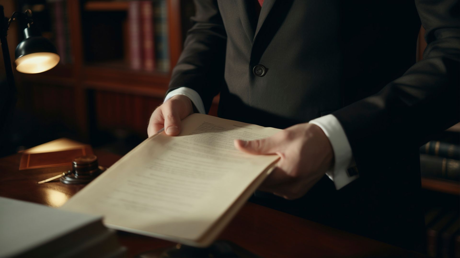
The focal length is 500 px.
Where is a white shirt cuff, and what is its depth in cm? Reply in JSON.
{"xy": [337, 149], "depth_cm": 62.6}
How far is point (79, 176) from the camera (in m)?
0.79
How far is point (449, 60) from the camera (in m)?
0.66
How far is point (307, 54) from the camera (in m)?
0.76
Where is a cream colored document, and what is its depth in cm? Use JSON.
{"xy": [179, 182], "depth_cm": 57.4}
